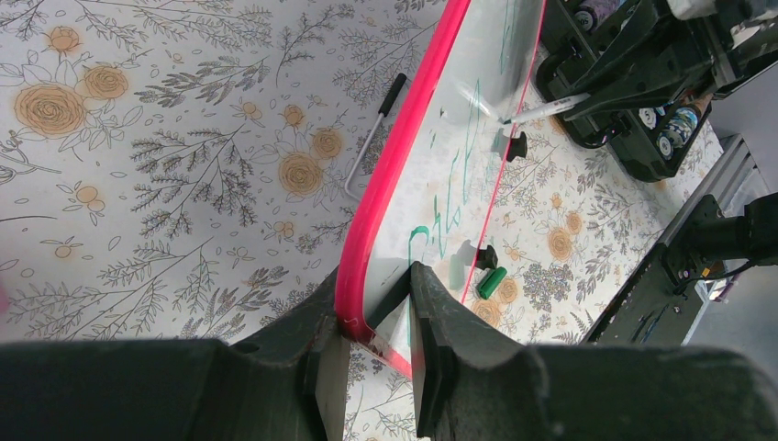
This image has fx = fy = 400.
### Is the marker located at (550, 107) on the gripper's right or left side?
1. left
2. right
2. right

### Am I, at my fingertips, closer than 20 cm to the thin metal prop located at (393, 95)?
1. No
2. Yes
1. No

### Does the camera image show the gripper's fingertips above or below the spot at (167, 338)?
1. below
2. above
2. above

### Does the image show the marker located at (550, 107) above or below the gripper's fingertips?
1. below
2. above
2. above

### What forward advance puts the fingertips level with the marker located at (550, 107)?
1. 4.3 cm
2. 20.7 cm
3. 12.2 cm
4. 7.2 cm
2. 20.7 cm

